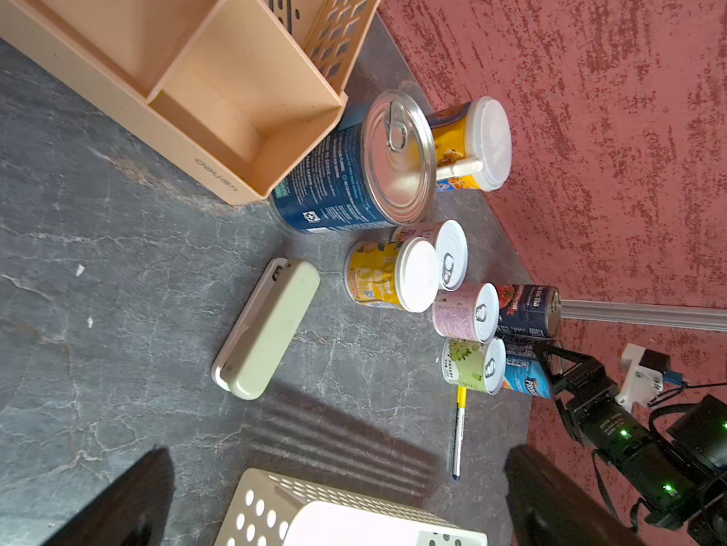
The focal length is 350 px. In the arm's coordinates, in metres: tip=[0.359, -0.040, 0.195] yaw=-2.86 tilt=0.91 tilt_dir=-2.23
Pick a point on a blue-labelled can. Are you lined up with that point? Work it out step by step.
Blue-labelled can: at (361, 182)
Going straight down, the gripper lands at: (135, 355)
Offset right in the picture ≈ 0.098 m
Offset up in the picture ≈ 0.102 m
Picture right, in the arm's axes = (cos(yaw), sin(yaw)) = (cos(-2.86), sin(-2.86)) = (-0.961, -0.278)
Picture up, in the arm's axes = (-sin(yaw), cos(yaw)) = (0.278, -0.961)
Move = offset right × picture right + offset up × picture up = 0.098 × (-0.961, -0.278) + 0.102 × (0.278, -0.961) = (-0.066, -0.125) m
Target = tip + move = (0.359, -0.040) + (-0.066, -0.125) = (0.293, -0.165) m
Length of the move = √((-0.066)² + (-0.125)²) = 0.141 m
Lined up (within 0.02 m)? 0.141 ≥ 0.02, so no
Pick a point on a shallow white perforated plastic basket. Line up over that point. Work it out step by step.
Shallow white perforated plastic basket: at (371, 532)
Going straight down, the gripper lands at: (135, 355)
Offset right in the picture ≈ 0.239 m
Offset up in the picture ≈ -0.225 m
Picture right, in the arm's axes = (cos(yaw), sin(yaw)) = (cos(-2.86), sin(-2.86)) = (-0.961, -0.278)
Picture up, in the arm's axes = (-sin(yaw), cos(yaw)) = (0.278, -0.961)
Move = offset right × picture right + offset up × picture up = 0.239 × (-0.961, -0.278) + (-0.225) × (0.278, -0.961) = (-0.292, 0.150) m
Target = tip + move = (0.359, -0.040) + (-0.292, 0.150) = (0.067, 0.110) m
Length of the move = √((-0.292)² + 0.150²) = 0.328 m
Lined up to begin with (within 0.02 m)? 0.328 ≥ 0.02, so no
